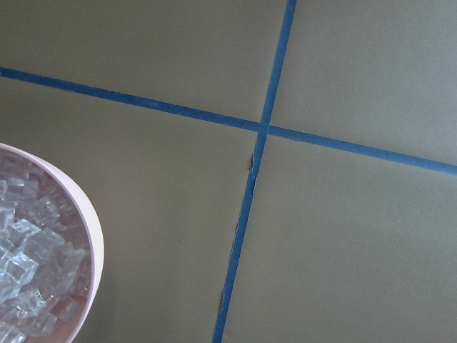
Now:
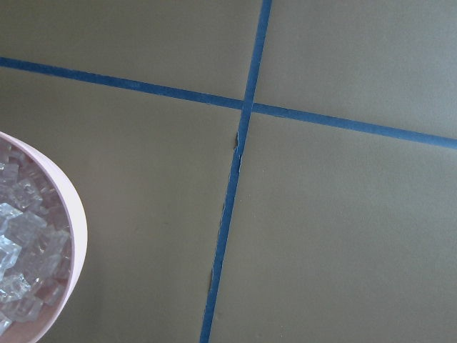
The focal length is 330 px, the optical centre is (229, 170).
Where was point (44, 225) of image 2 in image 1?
[62, 242]
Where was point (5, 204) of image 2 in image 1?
[24, 220]
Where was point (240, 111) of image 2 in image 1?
[257, 133]
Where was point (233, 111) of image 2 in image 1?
[250, 133]
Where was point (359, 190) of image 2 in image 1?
[371, 215]
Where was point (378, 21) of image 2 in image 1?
[395, 49]
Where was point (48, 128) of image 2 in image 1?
[67, 144]
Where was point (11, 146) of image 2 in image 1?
[31, 163]
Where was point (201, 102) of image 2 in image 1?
[218, 123]
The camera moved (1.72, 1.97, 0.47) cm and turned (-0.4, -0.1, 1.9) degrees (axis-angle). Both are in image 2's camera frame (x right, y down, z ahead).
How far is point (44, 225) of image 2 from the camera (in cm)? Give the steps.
In image 1: (62, 242)
Lens distortion: small
With the camera's turn undone = (62, 242) rotated by (0.4, 0.1, -1.9) degrees = (65, 245)
Parallax in x = 65 - 44 = 21 px
Pixels from centre = 65 - 229 = -164 px
Depth = (focal length * move right - pixels from centre * move ahead) / parallax = (330 * 1.72 - (-164) * 0.47) / 21 = (567.6 - (-77.08)) / 21 = 644.68 / 21 = 30.7 cm
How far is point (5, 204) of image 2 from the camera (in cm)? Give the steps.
In image 1: (24, 220)
Lens distortion: small
With the camera's turn undone = (24, 220) rotated by (0.4, 0.1, -1.9) degrees = (27, 224)
Parallax in x = 27 - 5 = 22 px
Pixels from centre = 27 - 229 = -202 px
Depth = (focal length * move right - pixels from centre * move ahead) / parallax = (330 * 1.72 - (-202) * 0.47) / 22 = (567.6 - (-94.94)) / 22 = 662.54 / 22 = 30.1 cm
